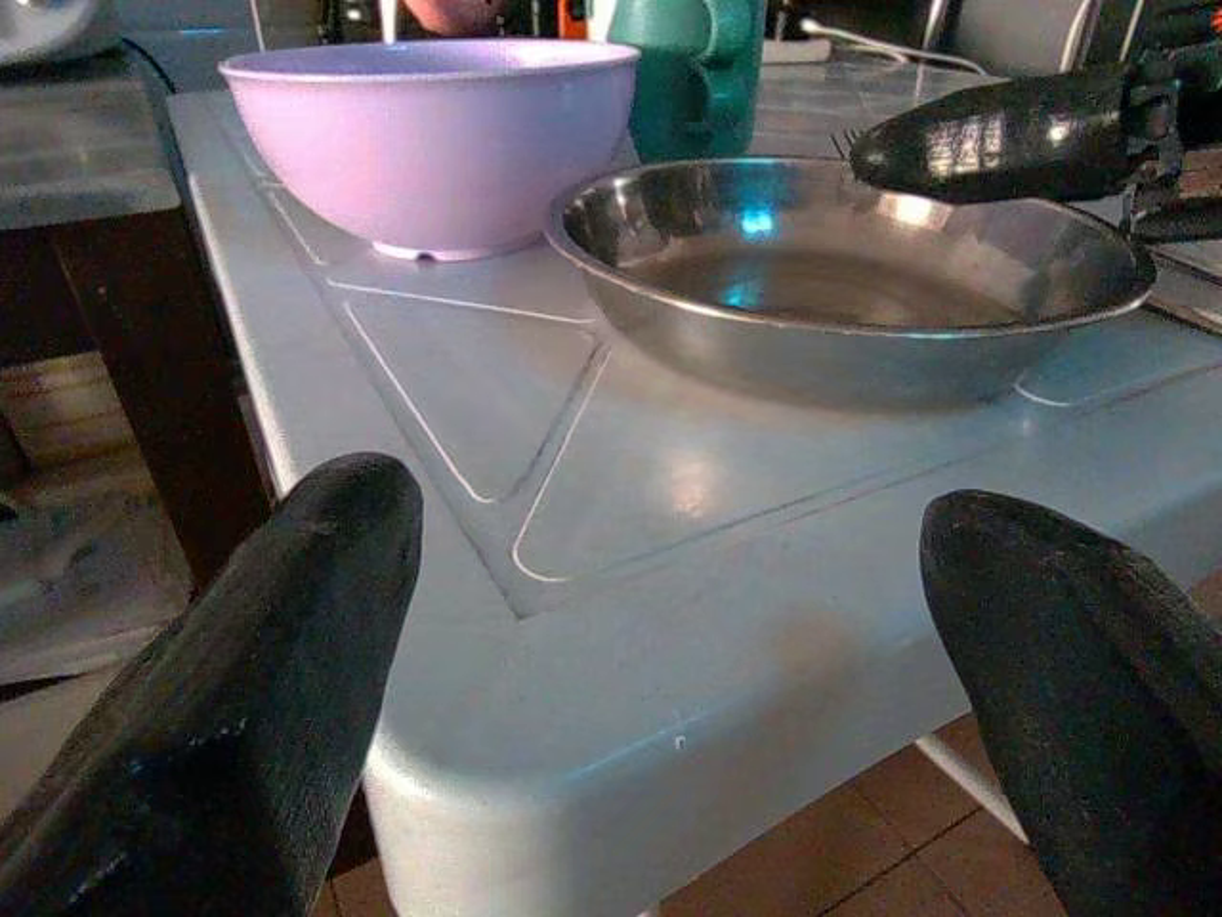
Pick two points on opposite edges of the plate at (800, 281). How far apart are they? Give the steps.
Real size: about 12.4 cm
Edges: (548, 236), (1070, 329)
Size in pixels = sqrt((1070 - 548)^2 + (329 - 236)^2) = 530 px
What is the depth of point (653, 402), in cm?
18.6
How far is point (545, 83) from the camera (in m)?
0.220
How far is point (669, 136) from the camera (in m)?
0.329
